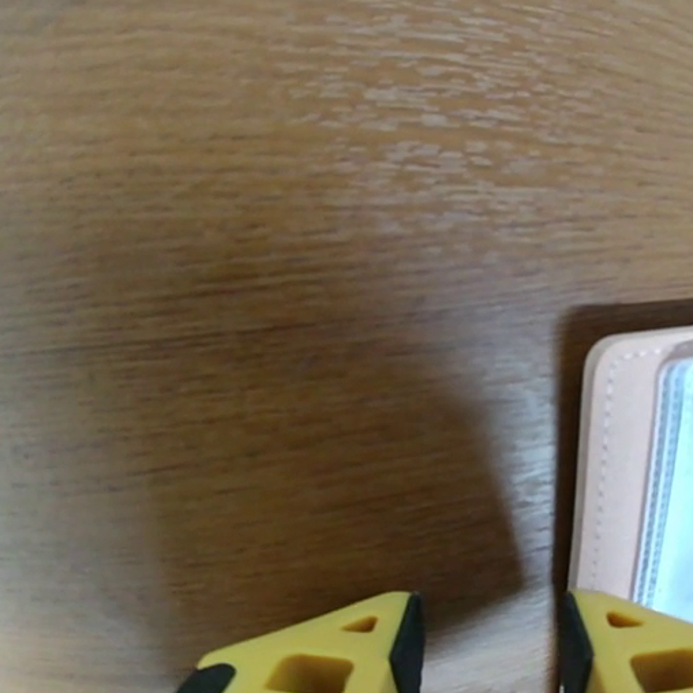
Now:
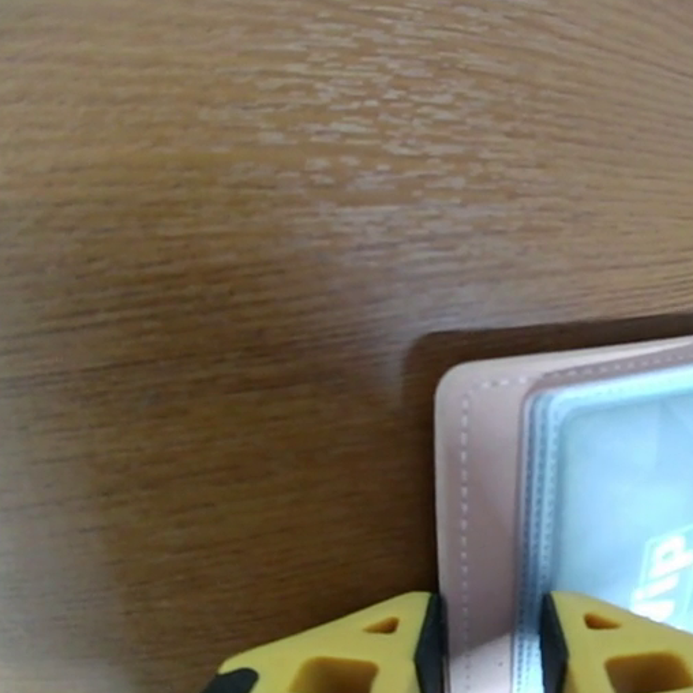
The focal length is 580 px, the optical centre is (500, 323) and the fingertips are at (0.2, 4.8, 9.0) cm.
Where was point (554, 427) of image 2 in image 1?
[688, 395]
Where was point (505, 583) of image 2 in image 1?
[632, 541]
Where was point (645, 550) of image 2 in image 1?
out of view
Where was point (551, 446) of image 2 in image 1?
[685, 412]
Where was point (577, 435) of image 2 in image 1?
out of view
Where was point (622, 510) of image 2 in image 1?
out of view
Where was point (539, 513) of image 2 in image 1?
[669, 475]
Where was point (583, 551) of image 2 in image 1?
out of view
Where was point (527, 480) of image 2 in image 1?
[658, 444]
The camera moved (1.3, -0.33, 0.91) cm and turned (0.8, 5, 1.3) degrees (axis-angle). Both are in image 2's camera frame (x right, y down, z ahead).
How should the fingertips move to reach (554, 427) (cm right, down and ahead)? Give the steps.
In image 1: (688, 395)
Lens distortion: too large to triangulate
Depth by eye ≈ 8.5 cm
Right of the camera = (x − centre x) × depth ÷ focal length = (554 − 500) × 8.5 ÷ 580 = 0.8 cm
Down from the camera = (y − centre y) × depth ÷ focal length = (427 − 323) × 8.5 ÷ 580 = 1.5 cm
From the fingertips = (right, down, depth) − fingertips = (0.8, 1.5, 8.5) − (0.2, 4.8, 9.0) = (0.6, -3.3, -0.5) cm
Between the fingers? no
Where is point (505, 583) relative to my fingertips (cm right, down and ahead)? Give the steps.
In image 1: (632, 541)
Lens distortion: too large to triangulate
Depth by eye ≈ 8.6 cm
Right of the camera ≈ 0.1 cm
Down from the camera ≈ 4.2 cm
From the fingertips = (right, down, depth) − fingertips = (0.1, 4.2, 8.6) − (0.2, 4.8, 9.0) = (-0.1, -0.6, -0.4) cm
Between the fingers? yes
